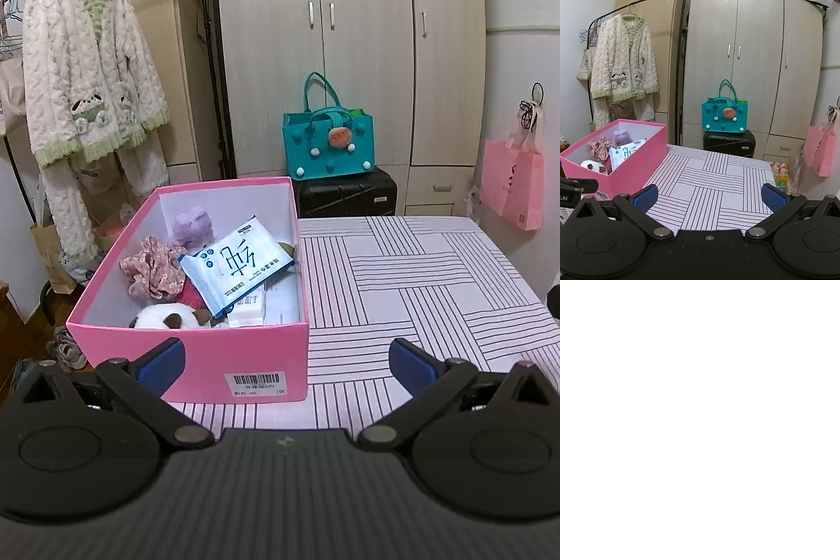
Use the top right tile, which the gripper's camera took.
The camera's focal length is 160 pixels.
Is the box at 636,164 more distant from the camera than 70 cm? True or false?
False.
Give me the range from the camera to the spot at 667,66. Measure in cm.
Depth: 119.6 cm.
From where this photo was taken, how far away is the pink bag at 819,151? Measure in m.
It's roughly 0.771 m from the lens.
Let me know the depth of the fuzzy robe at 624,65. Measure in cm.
89.1 cm or so.
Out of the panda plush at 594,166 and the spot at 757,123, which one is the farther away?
The spot at 757,123 is deeper.
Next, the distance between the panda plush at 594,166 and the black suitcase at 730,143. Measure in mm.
Estimated: 827 mm.
